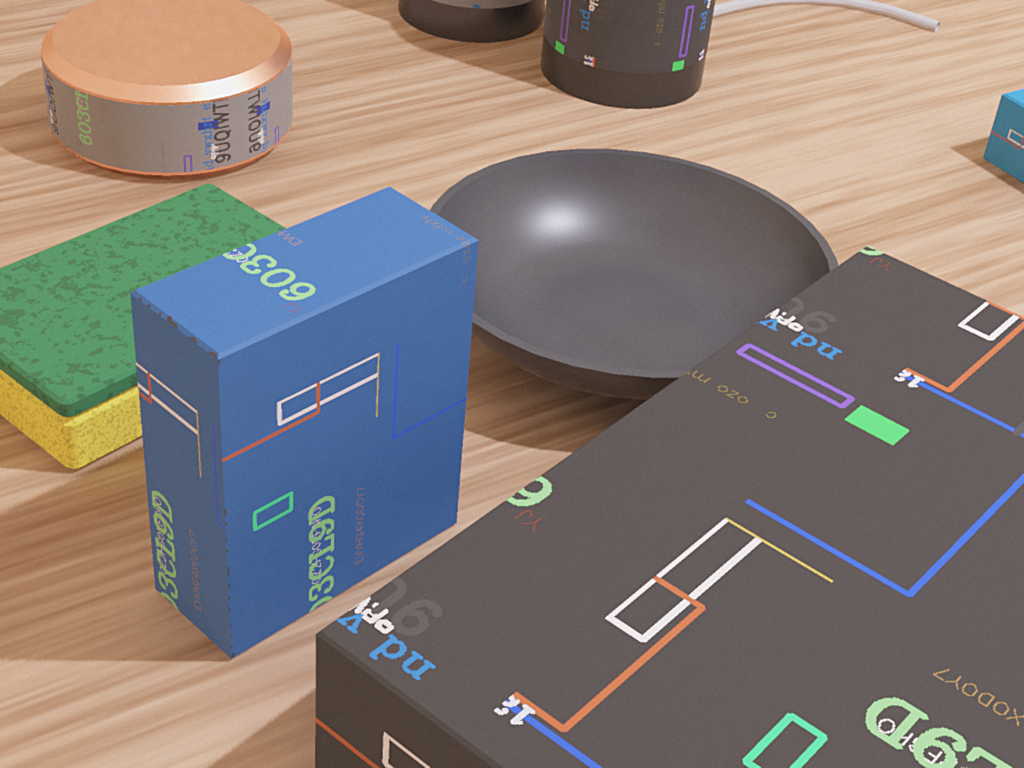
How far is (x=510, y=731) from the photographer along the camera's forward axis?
10.80 inches

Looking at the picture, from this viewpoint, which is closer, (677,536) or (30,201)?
(677,536)

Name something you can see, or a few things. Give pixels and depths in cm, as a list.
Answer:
- bowl [625,263]: 49.7 cm

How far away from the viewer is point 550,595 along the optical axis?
0.302m

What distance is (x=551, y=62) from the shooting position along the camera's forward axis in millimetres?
601

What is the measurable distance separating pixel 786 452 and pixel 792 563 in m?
0.036

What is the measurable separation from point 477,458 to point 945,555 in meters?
0.141

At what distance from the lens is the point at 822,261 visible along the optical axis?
464 mm

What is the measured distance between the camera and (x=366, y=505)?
0.364 meters

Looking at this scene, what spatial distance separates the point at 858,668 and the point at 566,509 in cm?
6.8

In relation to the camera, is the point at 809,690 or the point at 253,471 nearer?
the point at 809,690

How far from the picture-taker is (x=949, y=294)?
0.401 meters

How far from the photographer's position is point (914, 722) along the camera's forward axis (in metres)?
0.283

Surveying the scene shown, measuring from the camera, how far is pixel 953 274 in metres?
0.515

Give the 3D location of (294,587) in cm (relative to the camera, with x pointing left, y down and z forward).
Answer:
(5.1, 4.7, 35.9)

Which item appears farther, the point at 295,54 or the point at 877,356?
the point at 295,54

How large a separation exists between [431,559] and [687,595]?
0.051 m

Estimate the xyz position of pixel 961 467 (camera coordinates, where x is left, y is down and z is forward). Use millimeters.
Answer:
(-100, 19, 344)
